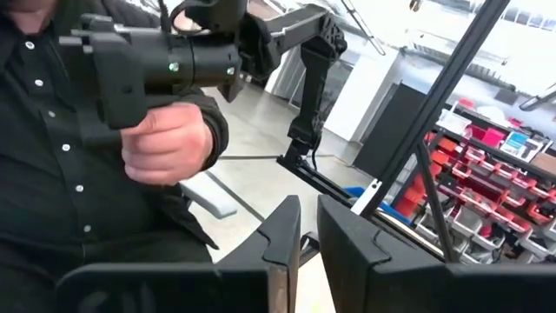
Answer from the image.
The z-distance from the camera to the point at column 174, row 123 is 8.8 in.
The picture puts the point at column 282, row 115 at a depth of 208.6 in.
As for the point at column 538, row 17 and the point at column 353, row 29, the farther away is the point at column 353, row 29.
